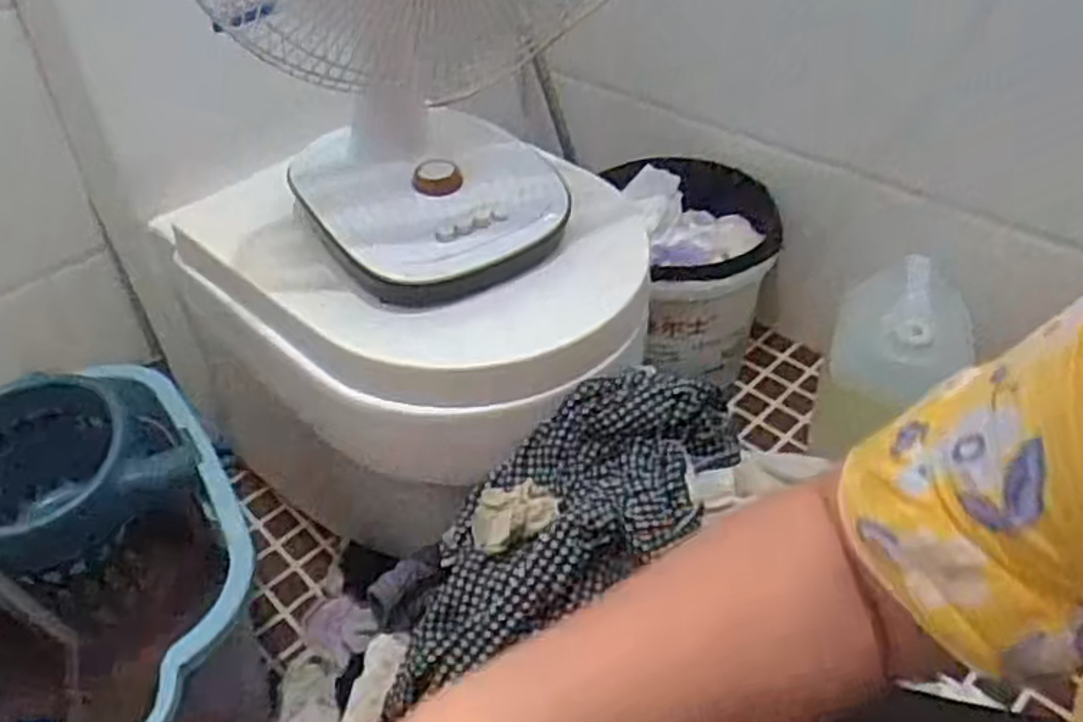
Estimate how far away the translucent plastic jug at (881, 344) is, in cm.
102.1
